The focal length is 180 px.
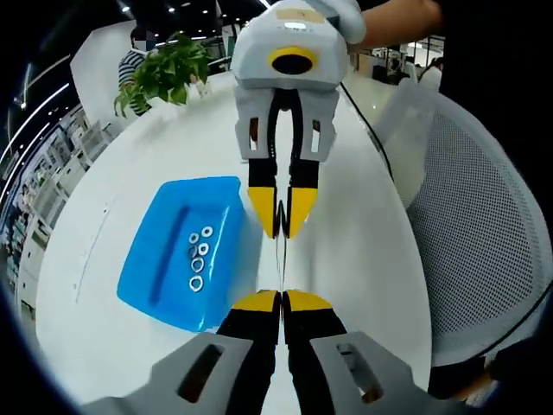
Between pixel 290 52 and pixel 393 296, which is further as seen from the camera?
pixel 393 296

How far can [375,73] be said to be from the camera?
3.425 meters

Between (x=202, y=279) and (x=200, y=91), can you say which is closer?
(x=202, y=279)

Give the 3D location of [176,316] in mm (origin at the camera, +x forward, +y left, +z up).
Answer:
(137, 103, -107)

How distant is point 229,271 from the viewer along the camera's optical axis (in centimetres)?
17.8

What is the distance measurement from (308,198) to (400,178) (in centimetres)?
22.8

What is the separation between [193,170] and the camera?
315 millimetres

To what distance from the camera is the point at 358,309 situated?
14.9 cm

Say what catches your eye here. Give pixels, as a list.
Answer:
- mesh chair (484,243)

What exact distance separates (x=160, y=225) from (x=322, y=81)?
24.1cm

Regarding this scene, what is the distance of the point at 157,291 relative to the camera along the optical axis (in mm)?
170

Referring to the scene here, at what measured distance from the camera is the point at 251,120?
0.433 ft

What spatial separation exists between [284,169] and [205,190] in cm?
12.8

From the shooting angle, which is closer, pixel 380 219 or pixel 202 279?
pixel 202 279

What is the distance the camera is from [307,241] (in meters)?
0.203

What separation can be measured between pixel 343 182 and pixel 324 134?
136 mm

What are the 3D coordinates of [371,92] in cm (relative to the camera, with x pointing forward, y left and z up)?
(284.3, -185.4, 235.0)

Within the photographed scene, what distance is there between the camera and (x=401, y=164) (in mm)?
271
